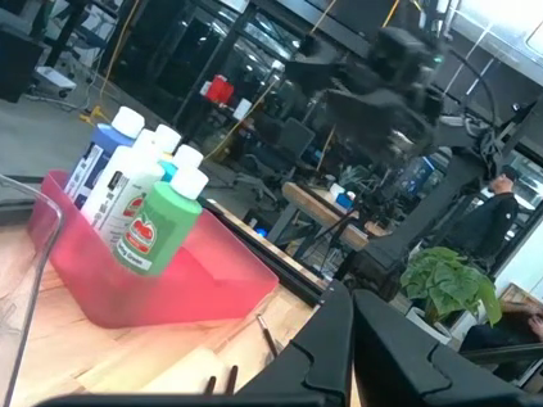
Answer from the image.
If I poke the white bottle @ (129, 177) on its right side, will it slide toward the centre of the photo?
no
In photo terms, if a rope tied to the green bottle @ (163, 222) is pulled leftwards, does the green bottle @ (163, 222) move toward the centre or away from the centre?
away from the centre
